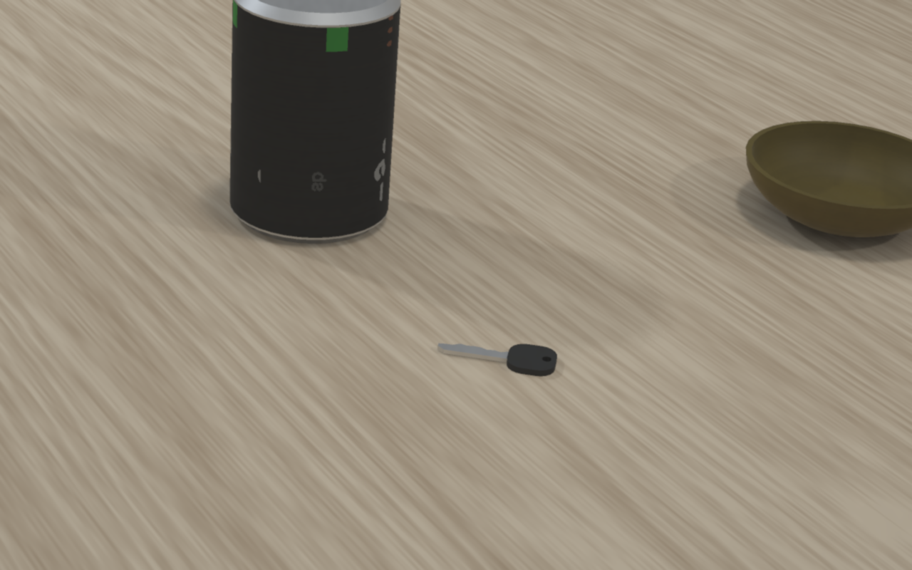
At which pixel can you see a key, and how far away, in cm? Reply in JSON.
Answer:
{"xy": [514, 358], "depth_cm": 72.1}

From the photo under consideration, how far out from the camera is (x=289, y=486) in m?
0.634

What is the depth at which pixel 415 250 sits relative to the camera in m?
0.805

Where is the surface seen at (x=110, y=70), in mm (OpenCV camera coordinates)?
(-189, -117, 968)

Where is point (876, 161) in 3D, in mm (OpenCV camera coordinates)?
(213, -63, 897)

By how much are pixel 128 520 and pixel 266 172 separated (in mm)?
222

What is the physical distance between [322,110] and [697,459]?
0.750 feet

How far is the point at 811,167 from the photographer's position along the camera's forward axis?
2.946 ft

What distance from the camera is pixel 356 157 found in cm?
78.6

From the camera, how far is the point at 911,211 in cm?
81.9

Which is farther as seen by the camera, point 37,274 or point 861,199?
point 861,199

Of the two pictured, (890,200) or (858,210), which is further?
(890,200)

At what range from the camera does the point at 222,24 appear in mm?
1043

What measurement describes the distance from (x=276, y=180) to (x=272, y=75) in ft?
0.162

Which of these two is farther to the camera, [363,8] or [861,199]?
[861,199]

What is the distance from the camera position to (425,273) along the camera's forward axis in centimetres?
78.6

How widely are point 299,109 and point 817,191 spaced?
276 mm

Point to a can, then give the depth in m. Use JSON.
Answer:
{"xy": [312, 116], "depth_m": 0.769}

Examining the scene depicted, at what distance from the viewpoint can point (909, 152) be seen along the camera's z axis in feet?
2.913
